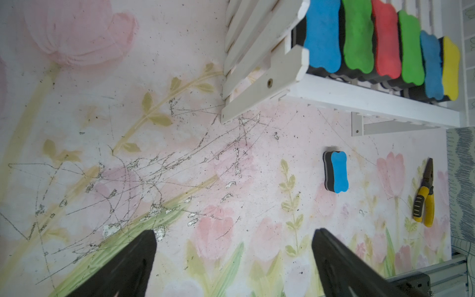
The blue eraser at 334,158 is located 28 cm from the end effector's fingertips.
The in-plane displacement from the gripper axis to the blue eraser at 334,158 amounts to 18 cm right and 7 cm down.
